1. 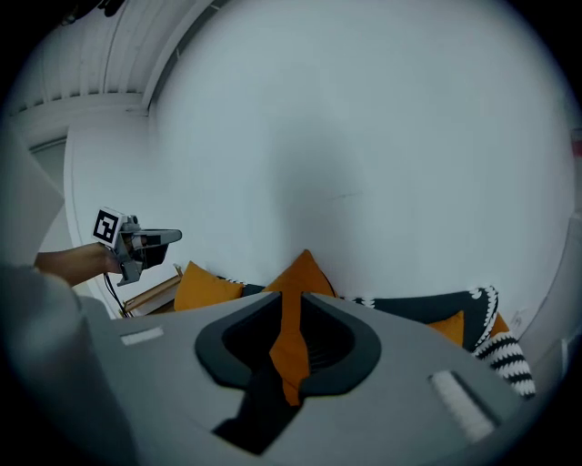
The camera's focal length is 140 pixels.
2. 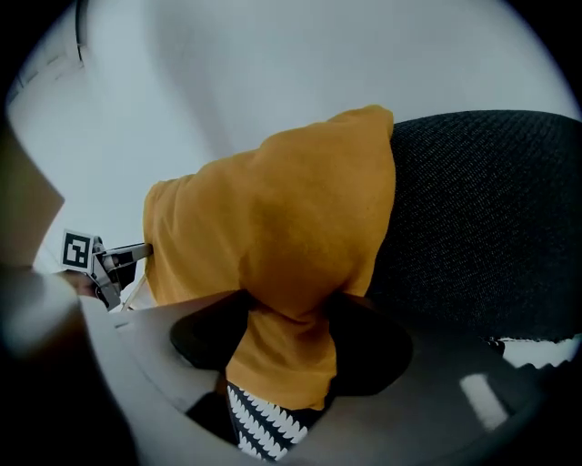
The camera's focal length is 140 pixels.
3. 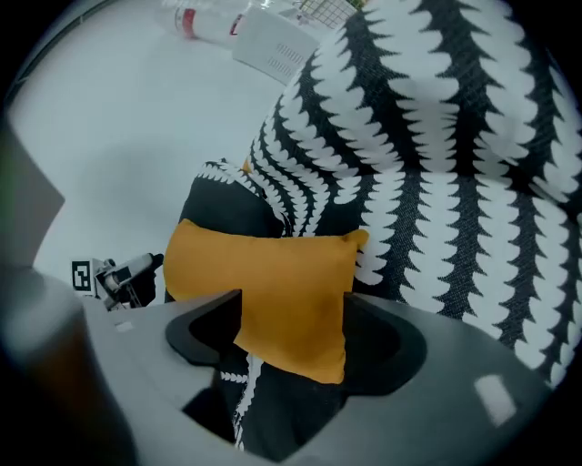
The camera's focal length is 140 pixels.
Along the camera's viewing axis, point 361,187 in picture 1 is 0.36 metres out.
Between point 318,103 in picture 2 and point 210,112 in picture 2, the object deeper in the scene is point 210,112 in picture 2.
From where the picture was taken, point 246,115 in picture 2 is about 0.19 metres away.
